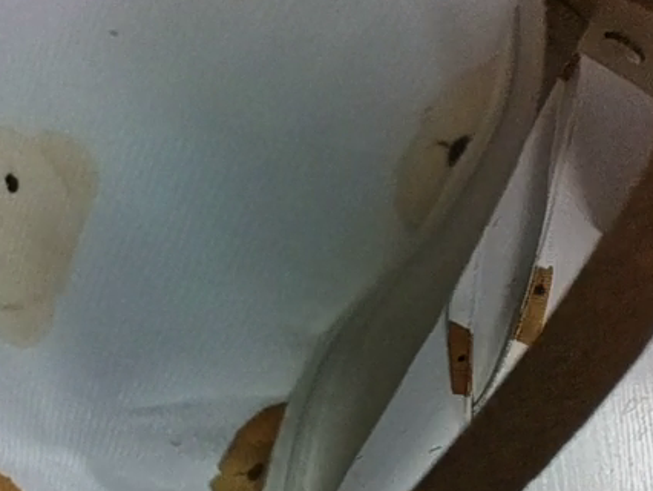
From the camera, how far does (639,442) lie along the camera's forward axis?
0.583 ft

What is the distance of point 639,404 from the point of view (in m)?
0.178

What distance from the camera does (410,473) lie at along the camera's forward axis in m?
0.233

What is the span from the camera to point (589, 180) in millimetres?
184

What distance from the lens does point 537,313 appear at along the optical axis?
0.193 meters

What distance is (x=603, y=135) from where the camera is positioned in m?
0.180
